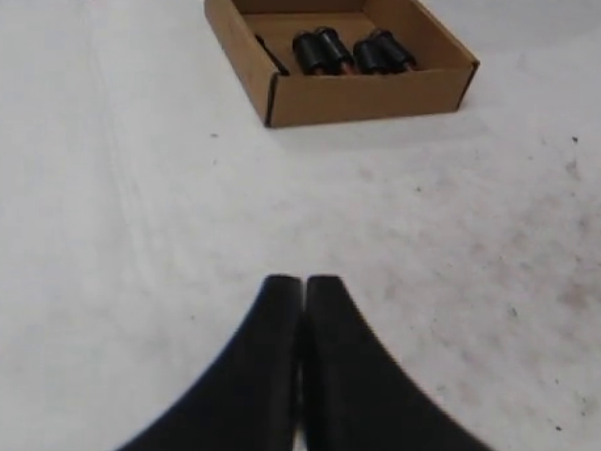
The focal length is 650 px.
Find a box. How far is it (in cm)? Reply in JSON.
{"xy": [362, 96], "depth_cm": 42.1}
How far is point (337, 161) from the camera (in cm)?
39.6
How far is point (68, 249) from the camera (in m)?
0.304
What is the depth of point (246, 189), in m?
0.360
